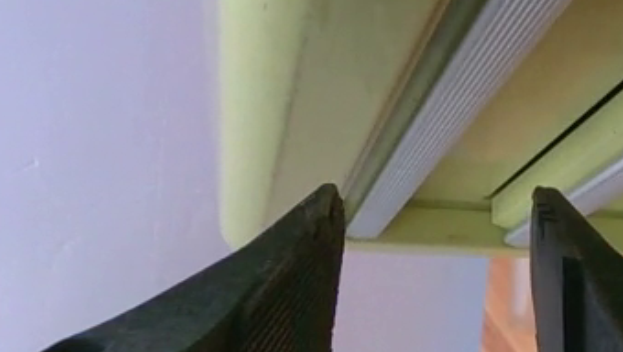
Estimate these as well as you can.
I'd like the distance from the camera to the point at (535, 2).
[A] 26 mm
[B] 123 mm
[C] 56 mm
B
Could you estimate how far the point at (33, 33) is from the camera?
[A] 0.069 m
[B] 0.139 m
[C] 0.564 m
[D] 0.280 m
C
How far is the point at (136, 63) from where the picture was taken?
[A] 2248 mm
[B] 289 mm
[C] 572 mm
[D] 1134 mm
C
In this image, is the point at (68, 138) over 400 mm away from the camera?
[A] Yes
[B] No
A
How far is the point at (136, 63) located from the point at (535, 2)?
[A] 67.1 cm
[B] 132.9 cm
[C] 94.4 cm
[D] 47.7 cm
D
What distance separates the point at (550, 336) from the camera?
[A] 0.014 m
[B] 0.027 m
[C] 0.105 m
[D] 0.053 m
C
